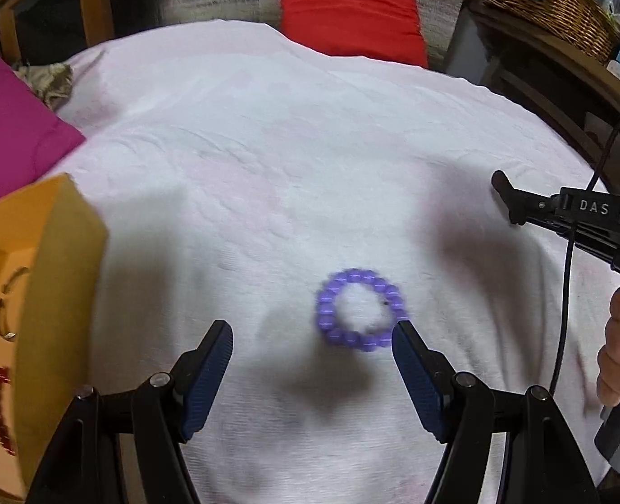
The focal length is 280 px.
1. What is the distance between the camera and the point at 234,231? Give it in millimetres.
Approximately 177 millimetres.
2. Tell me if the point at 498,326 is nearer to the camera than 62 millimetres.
No.
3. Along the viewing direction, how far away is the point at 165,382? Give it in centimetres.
Maybe 7.0 centimetres.
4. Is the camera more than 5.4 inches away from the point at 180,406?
No.
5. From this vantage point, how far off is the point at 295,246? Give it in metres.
I'd estimate 0.177 metres.
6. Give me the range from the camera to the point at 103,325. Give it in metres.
The point at 103,325 sits about 0.129 metres away.
